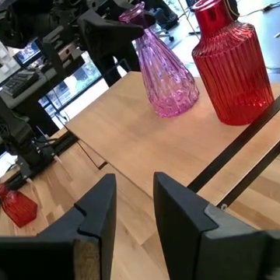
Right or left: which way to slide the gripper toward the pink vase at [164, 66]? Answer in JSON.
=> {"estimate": "right"}
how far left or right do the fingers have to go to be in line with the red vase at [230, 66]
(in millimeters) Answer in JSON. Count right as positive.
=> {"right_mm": 100}
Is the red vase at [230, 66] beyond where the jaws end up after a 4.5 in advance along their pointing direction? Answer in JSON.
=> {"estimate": true}
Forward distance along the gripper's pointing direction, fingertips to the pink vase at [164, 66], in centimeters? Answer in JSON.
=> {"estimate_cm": 25.1}
